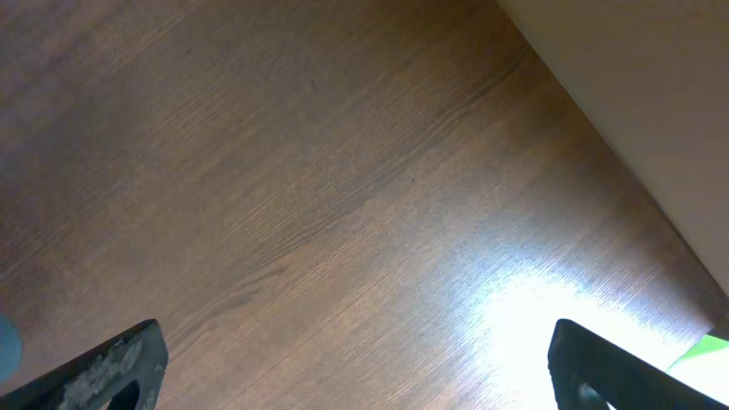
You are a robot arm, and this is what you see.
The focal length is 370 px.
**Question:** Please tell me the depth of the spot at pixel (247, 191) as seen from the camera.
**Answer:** approximately 0.395 m

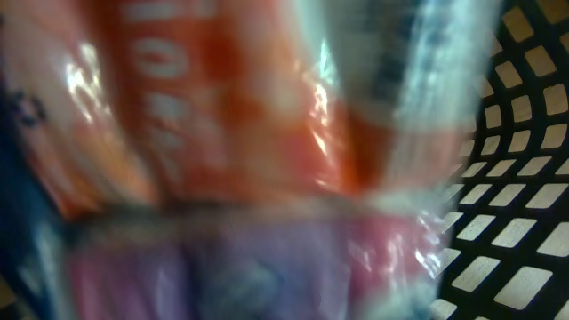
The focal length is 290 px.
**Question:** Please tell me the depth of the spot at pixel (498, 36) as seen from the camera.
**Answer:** approximately 0.241 m

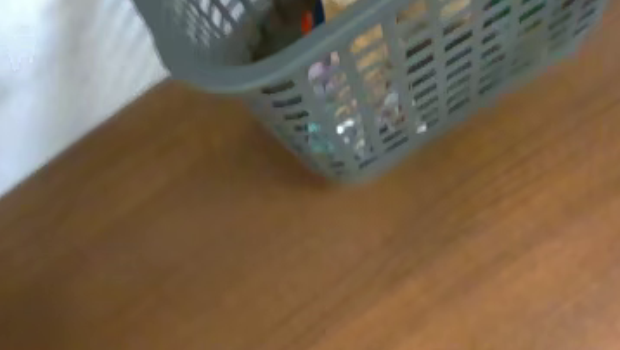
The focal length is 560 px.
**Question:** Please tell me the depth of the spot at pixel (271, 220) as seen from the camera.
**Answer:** approximately 0.630 m

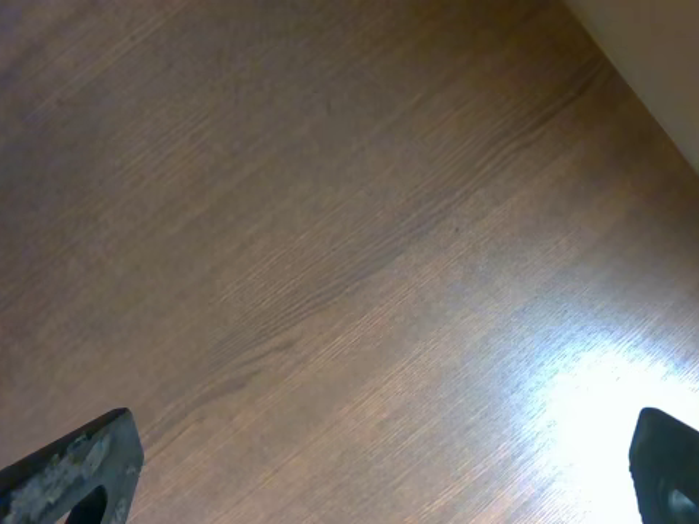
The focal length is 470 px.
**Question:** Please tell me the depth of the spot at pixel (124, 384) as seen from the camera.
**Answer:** approximately 0.404 m

